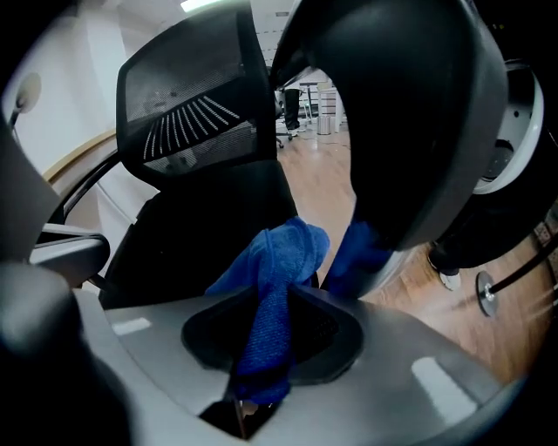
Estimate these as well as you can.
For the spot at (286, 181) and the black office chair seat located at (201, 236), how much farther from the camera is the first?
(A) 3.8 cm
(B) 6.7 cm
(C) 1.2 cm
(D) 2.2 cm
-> (B) 6.7 cm
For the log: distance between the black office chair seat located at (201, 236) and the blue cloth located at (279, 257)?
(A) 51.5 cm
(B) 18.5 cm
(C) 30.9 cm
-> (B) 18.5 cm
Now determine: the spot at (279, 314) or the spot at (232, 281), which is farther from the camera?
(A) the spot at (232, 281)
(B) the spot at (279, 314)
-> (A) the spot at (232, 281)
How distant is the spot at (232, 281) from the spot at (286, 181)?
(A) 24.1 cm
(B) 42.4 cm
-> (A) 24.1 cm
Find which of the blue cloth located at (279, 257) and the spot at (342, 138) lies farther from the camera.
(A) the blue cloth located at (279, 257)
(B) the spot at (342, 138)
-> (B) the spot at (342, 138)
